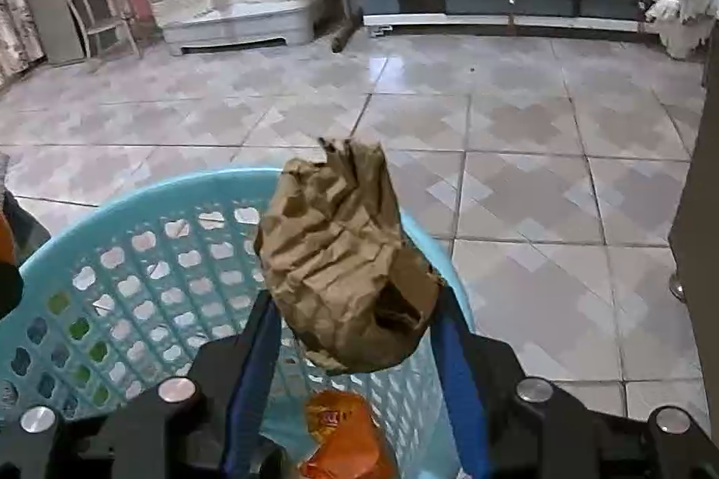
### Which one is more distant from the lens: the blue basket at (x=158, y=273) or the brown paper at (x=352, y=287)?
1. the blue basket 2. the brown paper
1

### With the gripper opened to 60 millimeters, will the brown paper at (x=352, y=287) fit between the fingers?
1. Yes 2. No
1

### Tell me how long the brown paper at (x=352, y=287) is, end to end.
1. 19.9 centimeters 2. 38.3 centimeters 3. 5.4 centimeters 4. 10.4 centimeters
3

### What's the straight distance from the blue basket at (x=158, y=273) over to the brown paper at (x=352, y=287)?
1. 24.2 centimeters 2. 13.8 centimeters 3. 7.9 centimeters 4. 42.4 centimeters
1

